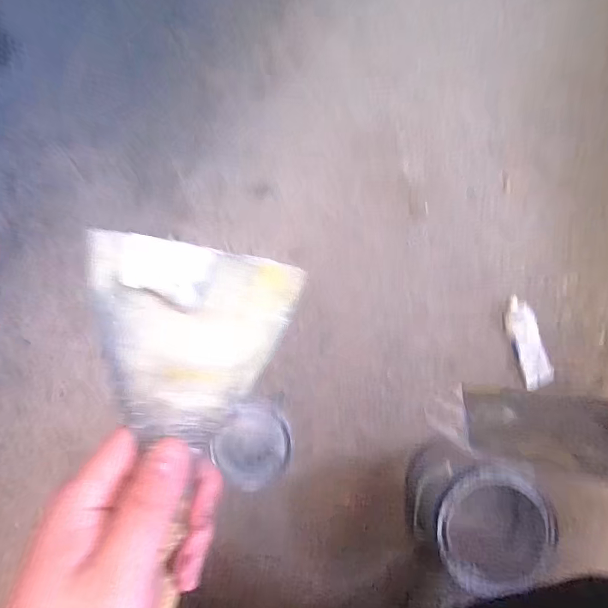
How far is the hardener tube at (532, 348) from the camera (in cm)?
67.0
